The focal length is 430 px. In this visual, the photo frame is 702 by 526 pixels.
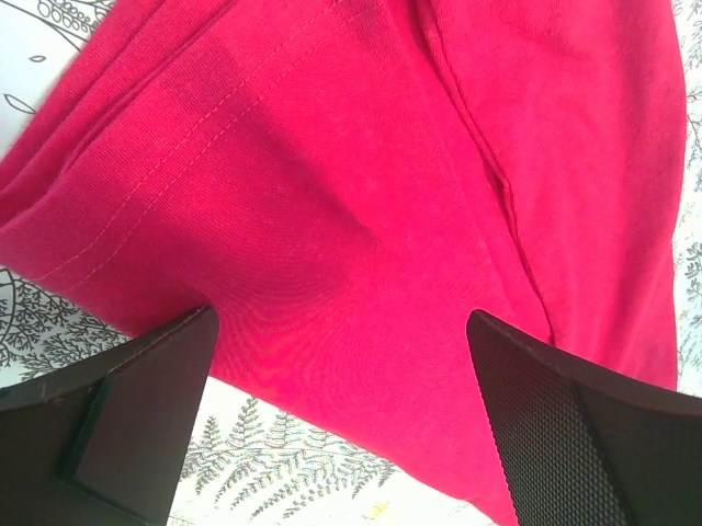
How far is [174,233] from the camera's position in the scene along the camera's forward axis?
0.437 feet

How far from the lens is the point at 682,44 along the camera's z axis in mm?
205

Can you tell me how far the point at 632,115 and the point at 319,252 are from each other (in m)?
0.159

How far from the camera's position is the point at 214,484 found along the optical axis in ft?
0.643

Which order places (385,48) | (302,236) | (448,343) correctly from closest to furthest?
(385,48), (302,236), (448,343)

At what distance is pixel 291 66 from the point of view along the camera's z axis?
0.125 metres

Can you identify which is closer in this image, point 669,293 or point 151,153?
point 151,153

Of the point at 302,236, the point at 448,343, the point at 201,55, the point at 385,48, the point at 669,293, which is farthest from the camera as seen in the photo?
the point at 669,293

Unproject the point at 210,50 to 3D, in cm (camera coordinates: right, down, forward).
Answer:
(-3.5, -5.7, 11.3)

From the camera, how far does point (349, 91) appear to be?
136mm

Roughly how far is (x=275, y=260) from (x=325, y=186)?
0.031 meters

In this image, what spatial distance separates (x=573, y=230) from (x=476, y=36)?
0.124 m

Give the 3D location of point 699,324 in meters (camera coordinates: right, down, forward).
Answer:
(0.340, 0.055, 0.405)

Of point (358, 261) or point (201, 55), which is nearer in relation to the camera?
point (201, 55)

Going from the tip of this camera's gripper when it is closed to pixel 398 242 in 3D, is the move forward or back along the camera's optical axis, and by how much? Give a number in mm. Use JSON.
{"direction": "forward", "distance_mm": 27}

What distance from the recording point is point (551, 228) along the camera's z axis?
0.696 feet

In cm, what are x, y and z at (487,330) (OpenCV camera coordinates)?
(4.5, 2.0, 13.2)

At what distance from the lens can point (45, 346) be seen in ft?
0.432

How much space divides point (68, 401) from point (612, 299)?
11.91 inches

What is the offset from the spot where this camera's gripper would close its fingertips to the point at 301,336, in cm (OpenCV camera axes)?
(-1.5, 1.1, 2.7)

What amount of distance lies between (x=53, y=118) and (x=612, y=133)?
222 mm

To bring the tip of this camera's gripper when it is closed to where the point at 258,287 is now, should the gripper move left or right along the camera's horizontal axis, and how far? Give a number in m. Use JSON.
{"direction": "left", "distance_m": 0.029}

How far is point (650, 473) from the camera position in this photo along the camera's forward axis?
61 millimetres

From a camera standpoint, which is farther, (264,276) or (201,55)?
(264,276)

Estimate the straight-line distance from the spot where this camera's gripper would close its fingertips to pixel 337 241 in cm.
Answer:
3.1

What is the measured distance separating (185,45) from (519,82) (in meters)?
0.120

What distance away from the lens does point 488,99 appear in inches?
6.26
